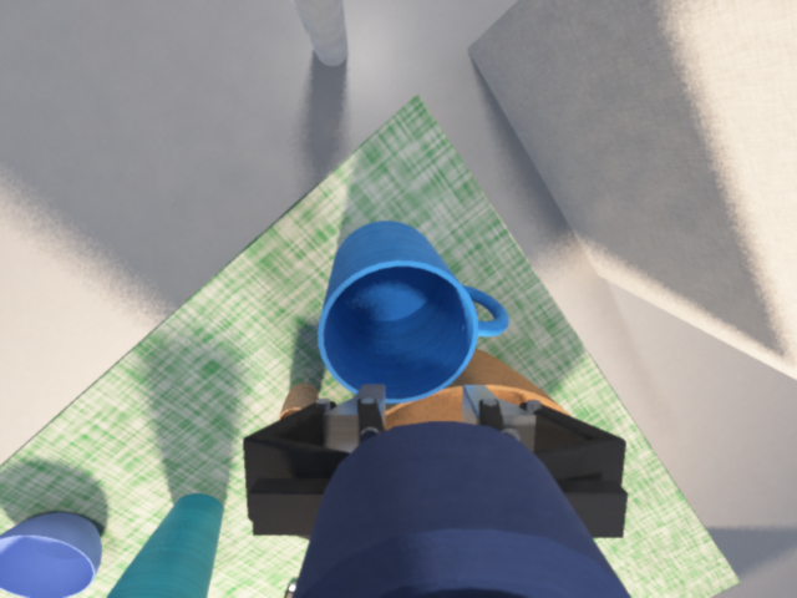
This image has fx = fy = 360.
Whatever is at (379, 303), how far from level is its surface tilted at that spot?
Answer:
0°
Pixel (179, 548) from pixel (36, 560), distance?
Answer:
208 millimetres
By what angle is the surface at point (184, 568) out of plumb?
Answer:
8°
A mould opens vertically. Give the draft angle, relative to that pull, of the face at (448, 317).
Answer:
0°
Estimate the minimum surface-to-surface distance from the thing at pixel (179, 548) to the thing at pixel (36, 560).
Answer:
60 millimetres
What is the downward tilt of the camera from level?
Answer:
67°
